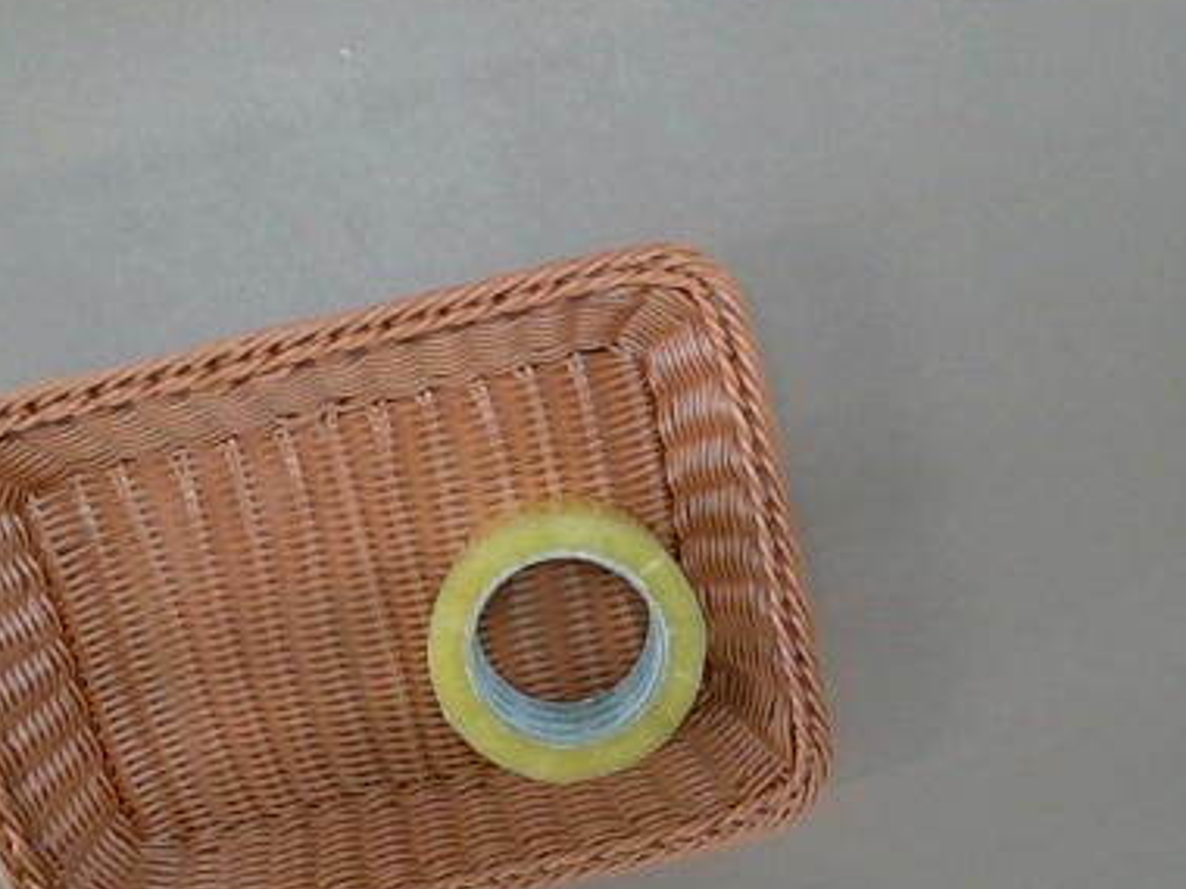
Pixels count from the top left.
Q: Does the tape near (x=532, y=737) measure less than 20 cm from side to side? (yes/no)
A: yes
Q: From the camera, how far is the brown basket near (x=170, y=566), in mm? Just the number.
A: 533
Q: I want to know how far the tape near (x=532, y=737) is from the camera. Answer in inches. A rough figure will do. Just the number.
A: 20
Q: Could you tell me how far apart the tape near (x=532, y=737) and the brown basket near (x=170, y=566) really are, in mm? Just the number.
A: 176
